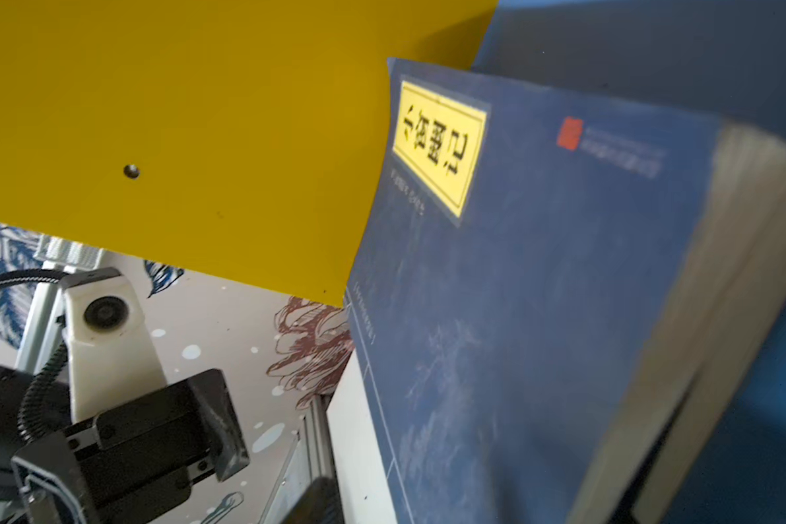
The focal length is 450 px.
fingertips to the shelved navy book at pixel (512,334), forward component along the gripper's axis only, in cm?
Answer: 2 cm
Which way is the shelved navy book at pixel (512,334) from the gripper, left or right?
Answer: Right
